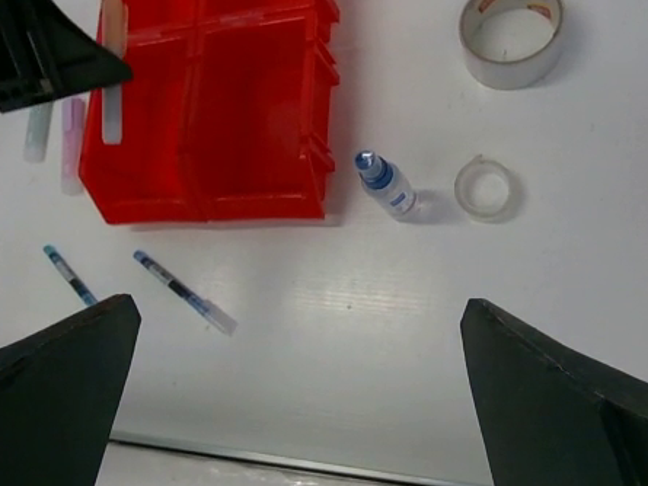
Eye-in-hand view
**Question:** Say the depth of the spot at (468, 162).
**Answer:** 50.5 centimetres

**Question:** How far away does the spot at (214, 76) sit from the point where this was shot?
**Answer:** 54.3 centimetres

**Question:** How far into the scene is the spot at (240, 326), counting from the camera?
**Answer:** 55.0 centimetres

